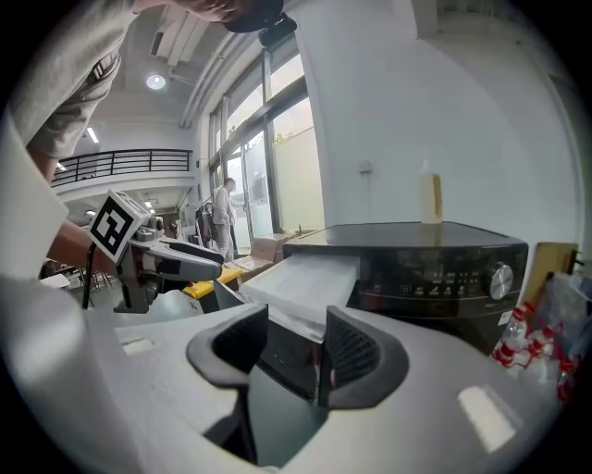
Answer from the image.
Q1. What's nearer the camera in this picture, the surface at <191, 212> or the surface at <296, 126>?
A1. the surface at <296, 126>

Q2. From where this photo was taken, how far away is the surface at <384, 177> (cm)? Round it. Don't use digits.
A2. eighty-two centimetres

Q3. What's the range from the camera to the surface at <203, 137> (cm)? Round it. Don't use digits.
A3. two hundred ninety centimetres

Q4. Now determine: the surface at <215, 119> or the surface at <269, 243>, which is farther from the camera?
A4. the surface at <215, 119>

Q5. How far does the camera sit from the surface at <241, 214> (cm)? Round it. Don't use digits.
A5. two hundred fifty-five centimetres

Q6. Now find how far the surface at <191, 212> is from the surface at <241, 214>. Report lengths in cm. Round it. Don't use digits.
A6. two hundred sixty-five centimetres

